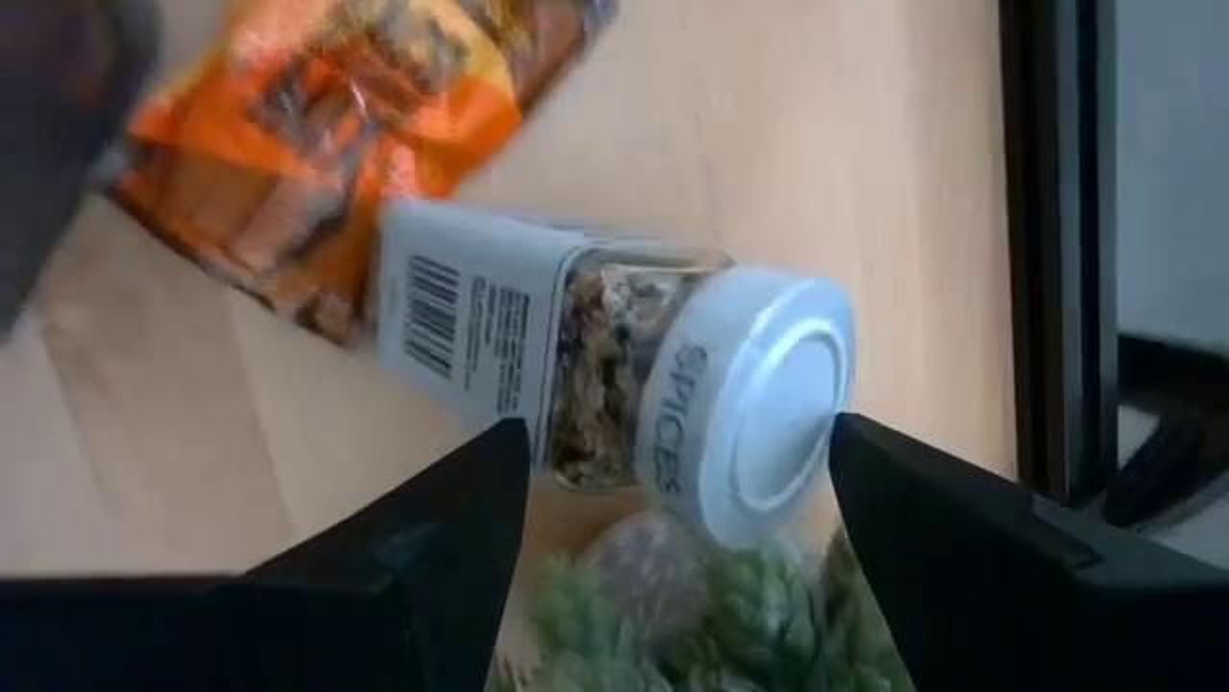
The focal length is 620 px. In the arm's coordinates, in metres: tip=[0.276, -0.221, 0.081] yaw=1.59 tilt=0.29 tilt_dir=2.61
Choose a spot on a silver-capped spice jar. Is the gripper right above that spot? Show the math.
Silver-capped spice jar: at (615, 375)
Where the gripper would land: (673, 451)
Error right in the image ~ -0.012 m
Error up in the image ~ 0.015 m
Image right, in the arm's axes = (cos(yaw), sin(yaw)) = (cos(1.59), sin(1.59)) = (-0.019, 1.000)
Image up, in the arm's axes = (-sin(yaw), cos(yaw)) = (-1.000, -0.019)
Move = error right * image right + error up * image up = -0.012 * (-0.019, 1.000) + 0.015 * (-1.000, -0.019) = (-0.015, -0.012) m
Target = tip + move = (0.276, -0.221) + (-0.015, -0.012) = (0.261, -0.233) m
Distance to move = sqrt((-0.015)**2 + (-0.012)**2) = 0.019 m
Lined up (within 0.02 m)? 0.019 < 0.02, so yes
